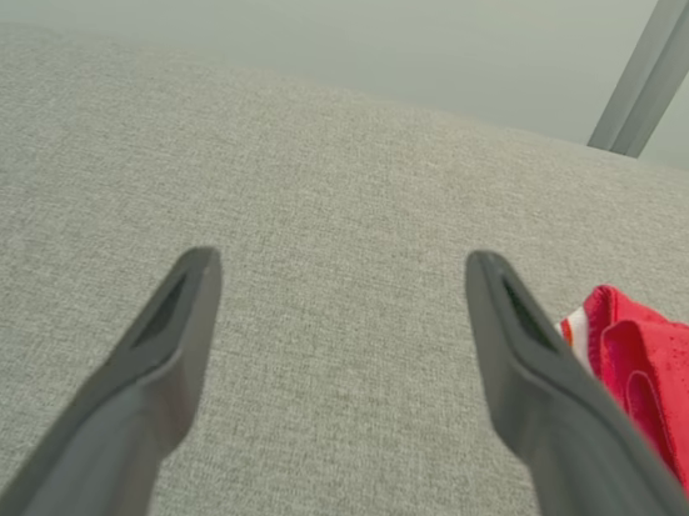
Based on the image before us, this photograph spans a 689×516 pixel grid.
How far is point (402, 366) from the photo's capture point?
23.5 cm

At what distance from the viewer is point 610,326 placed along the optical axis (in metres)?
0.232

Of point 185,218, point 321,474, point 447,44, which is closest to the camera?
point 321,474

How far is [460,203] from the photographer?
1.092 ft

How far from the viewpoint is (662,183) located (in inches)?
16.98

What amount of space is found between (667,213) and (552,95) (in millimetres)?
394

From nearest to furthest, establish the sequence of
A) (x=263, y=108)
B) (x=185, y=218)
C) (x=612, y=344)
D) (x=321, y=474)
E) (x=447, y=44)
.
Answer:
1. (x=321, y=474)
2. (x=612, y=344)
3. (x=185, y=218)
4. (x=263, y=108)
5. (x=447, y=44)

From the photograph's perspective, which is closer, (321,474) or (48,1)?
(321,474)

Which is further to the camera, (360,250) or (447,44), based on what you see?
(447,44)

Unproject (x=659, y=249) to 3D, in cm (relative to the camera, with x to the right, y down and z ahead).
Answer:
(17.4, -0.5, 34.0)

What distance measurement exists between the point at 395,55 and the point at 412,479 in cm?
61.0

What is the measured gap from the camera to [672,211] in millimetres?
386

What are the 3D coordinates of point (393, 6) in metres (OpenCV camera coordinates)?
(0.057, -0.290, 0.689)

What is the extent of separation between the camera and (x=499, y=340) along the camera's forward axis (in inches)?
3.42

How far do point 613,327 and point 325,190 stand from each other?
0.498 feet

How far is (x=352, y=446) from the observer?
20.6 centimetres

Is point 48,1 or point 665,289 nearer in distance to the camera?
point 665,289

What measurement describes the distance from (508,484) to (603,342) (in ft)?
0.216

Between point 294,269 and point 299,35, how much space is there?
1.747 ft

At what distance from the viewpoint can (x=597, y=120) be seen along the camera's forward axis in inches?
29.54

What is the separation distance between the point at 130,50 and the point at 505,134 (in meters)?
0.280

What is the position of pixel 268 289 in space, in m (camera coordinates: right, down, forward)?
(-0.031, 0.013, 0.251)

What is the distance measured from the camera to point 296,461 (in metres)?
0.198
